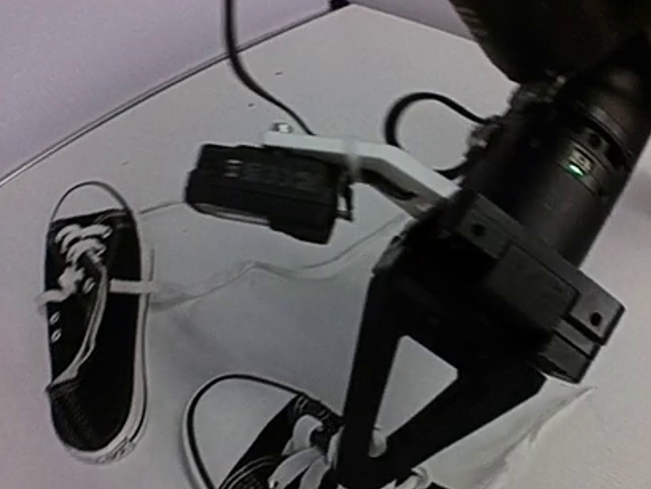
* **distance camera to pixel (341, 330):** 37.3 cm.
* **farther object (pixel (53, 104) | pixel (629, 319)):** Pixel (53, 104).
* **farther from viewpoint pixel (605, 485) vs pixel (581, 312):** Pixel (605, 485).
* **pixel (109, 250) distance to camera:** 40.0 cm.
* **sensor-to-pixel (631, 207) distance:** 44.7 cm.
